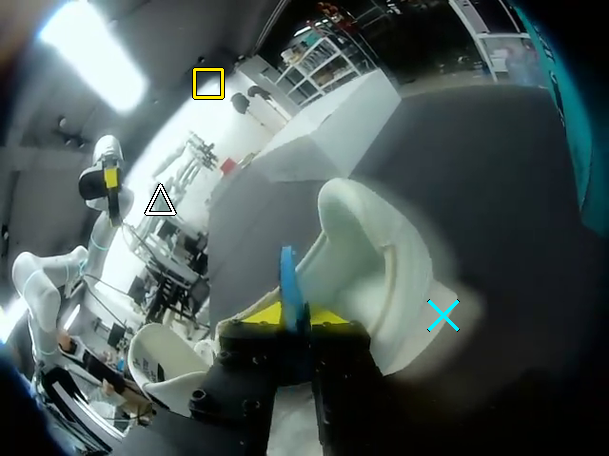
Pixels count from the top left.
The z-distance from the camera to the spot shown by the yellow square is 352 cm.
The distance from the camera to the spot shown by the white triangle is 129 cm.
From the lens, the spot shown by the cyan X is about 11 cm away.
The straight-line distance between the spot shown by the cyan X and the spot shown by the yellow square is 546 cm.
